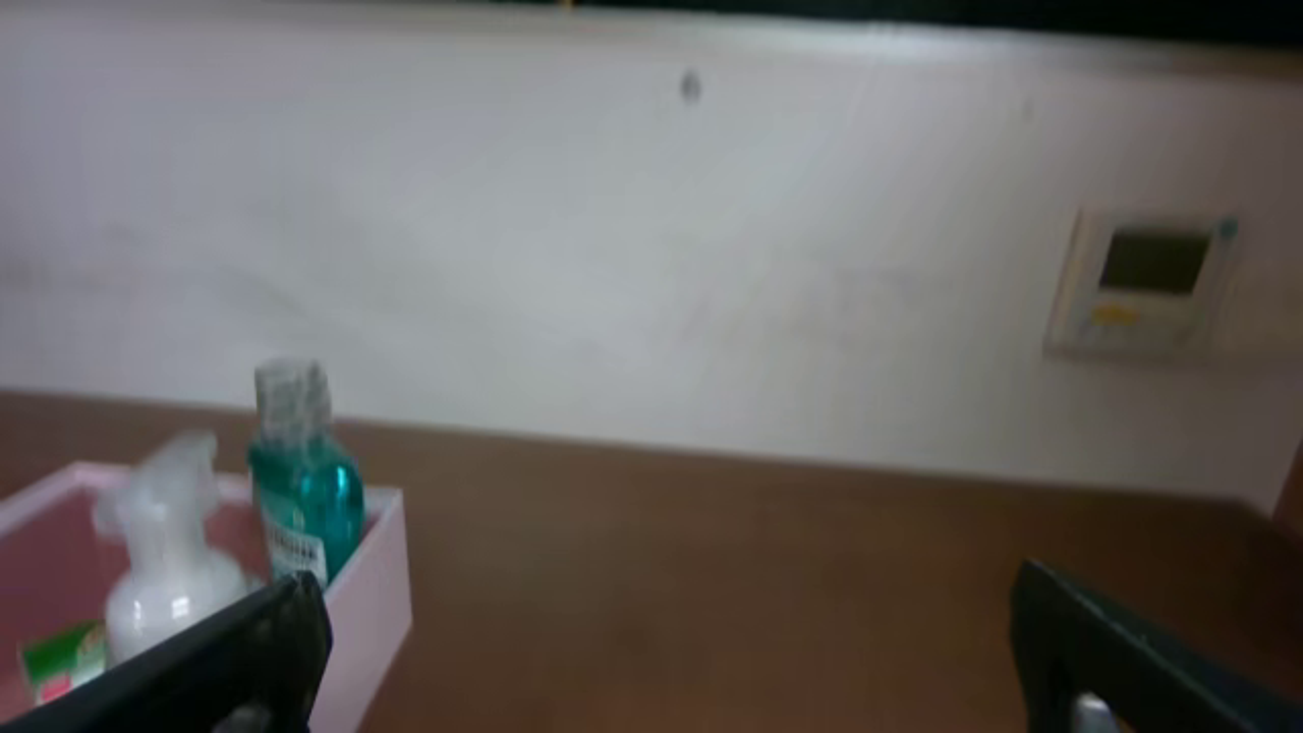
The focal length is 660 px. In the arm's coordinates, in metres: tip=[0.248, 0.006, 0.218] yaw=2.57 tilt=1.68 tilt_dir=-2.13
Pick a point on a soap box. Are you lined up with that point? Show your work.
Soap box: at (62, 562)
Going straight down, the gripper lands: below the picture
Gap right in the picture ≈ -0.316 m
Gap up in the picture ≈ 0.230 m
Picture right, in the arm's axes = (cos(yaw), sin(yaw)) = (cos(2.57), sin(2.57)) = (-0.841, 0.541)
Picture up, in the arm's axes = (-sin(yaw), cos(yaw)) = (-0.541, -0.841)
Move = gap right · picture right + gap up · picture up = -0.316 · (-0.841, 0.541) + 0.230 · (-0.541, -0.841) = (0.141, -0.364) m
Target = tip + move = (0.248, 0.006) + (0.141, -0.364) = (0.389, -0.358) m
Length of the move = √(0.141² + (-0.364)²) = 0.390 m
Lined up (within 0.02 m)? 0.390 ≥ 0.02, so no
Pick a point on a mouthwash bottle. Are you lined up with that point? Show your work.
Mouthwash bottle: at (300, 465)
Going straight down, the gripper lands: below the picture
Gap right in the picture ≈ -0.169 m
Gap up in the picture ≈ 0.216 m
Picture right, in the arm's axes = (cos(yaw), sin(yaw)) = (cos(2.57), sin(2.57)) = (-0.841, 0.541)
Picture up, in the arm's axes = (-sin(yaw), cos(yaw)) = (-0.541, -0.841)
Move = gap right · picture right + gap up · picture up = -0.169 · (-0.841, 0.541) + 0.216 · (-0.541, -0.841) = (0.025, -0.273) m
Target = tip + move = (0.248, 0.006) + (0.025, -0.273) = (0.273, -0.267) m
Length of the move = √(0.025² + (-0.273)²) = 0.274 m
Lined up (within 0.02 m)? 0.274 ≥ 0.02, so no
